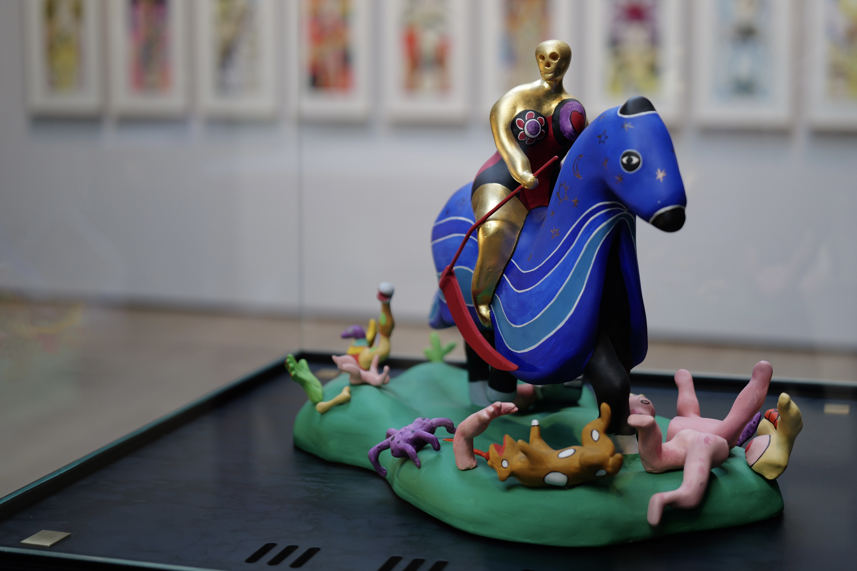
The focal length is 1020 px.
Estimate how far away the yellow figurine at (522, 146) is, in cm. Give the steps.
Opposite edges: (560, 41), (485, 325)
Real span: about 34.8 cm
Span in the image = sqrt((560 - 485)^2 + (325 - 41)^2) = 294 px
Distance from the camera = focal length * real span / span in the image = 1020 * 34.8 / 294 = 120.7 cm
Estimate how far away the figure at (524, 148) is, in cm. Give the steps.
Opposite edges: (559, 40), (484, 325)
Real span: about 34.9 cm
Span in the image = sqrt((559 - 484)^2 + (325 - 40)^2) = 295 px
Distance from the camera = focal length * real span / span in the image = 1020 * 34.9 / 295 = 120.7 cm
